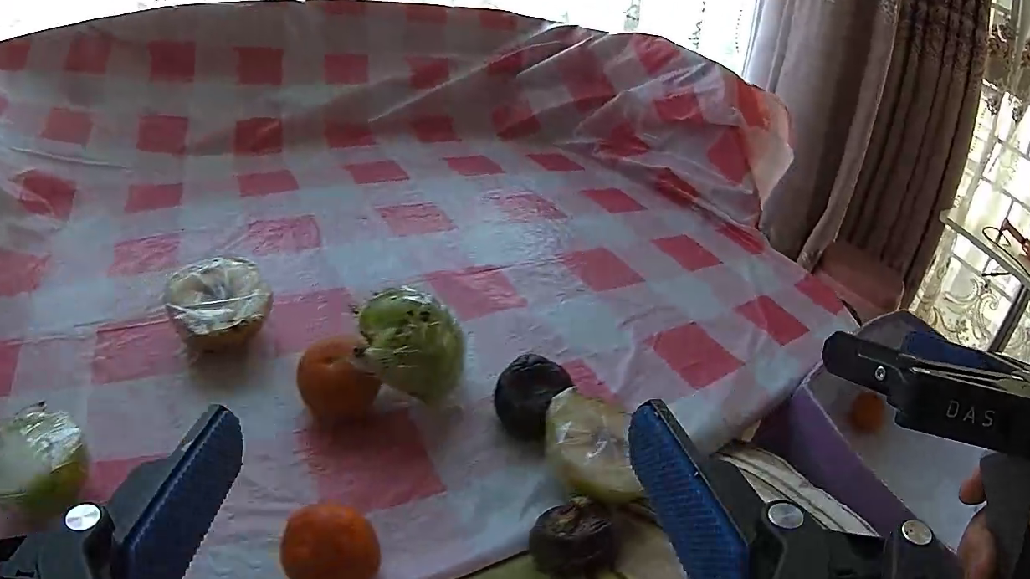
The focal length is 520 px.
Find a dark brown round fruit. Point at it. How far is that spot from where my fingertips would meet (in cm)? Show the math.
Where the fingertips would meet: pixel (437, 406), depth ≈ 13.1 cm
Dark brown round fruit: pixel (530, 381), depth ≈ 25.3 cm
Forward = object depth - fingertip depth = 25.3 - 13.1 = 12.2 cm
Right of the fingertips ≈ 4.6 cm
Down from the fingertips ≈ 2.0 cm
Distance = √(forward² + right² + down²) = √(12.2² + 4.6² + 2.0²) = 13.2 cm
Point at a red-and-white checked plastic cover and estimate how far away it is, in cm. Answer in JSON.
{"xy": [14, 204], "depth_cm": 34.2}
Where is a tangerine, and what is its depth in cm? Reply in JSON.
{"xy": [330, 548], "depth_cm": 16.0}
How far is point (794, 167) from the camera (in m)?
1.012
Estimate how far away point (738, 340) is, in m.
0.335
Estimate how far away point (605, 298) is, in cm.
36.6
